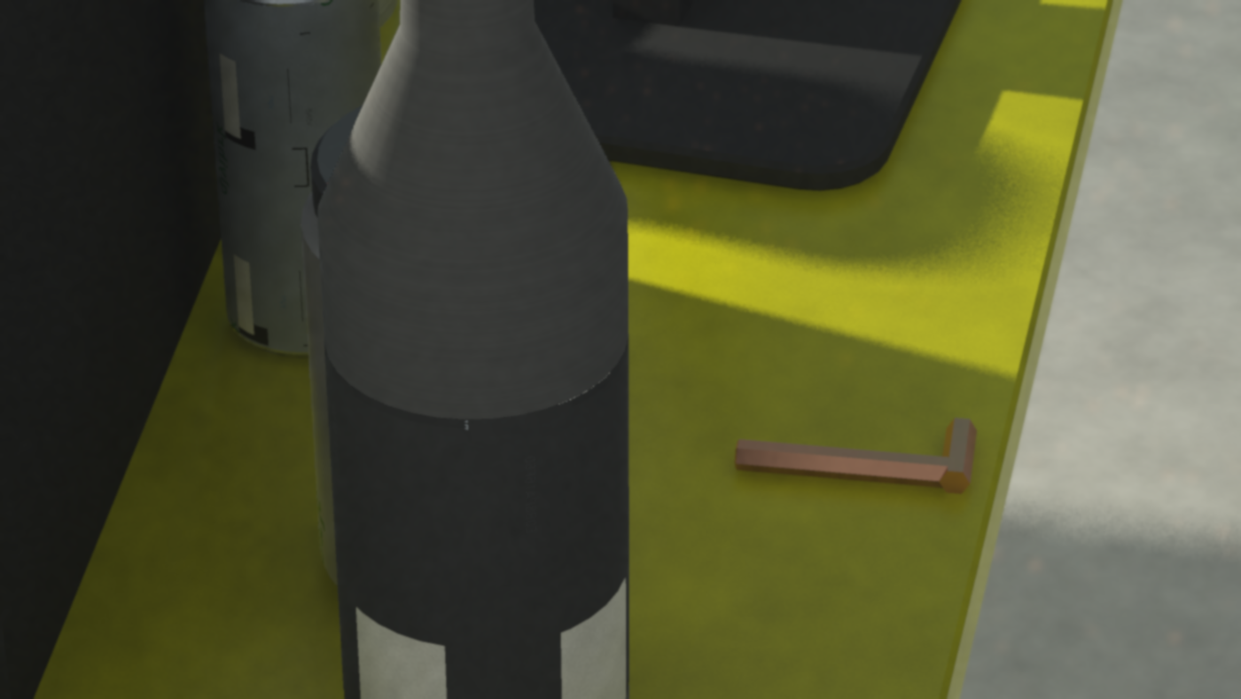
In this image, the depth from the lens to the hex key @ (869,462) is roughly 1.1 m.
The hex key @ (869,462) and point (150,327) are 0.2 m apart.
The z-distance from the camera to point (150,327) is 1.2 m.
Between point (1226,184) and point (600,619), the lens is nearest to point (600,619).
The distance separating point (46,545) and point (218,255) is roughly 0.2 m.
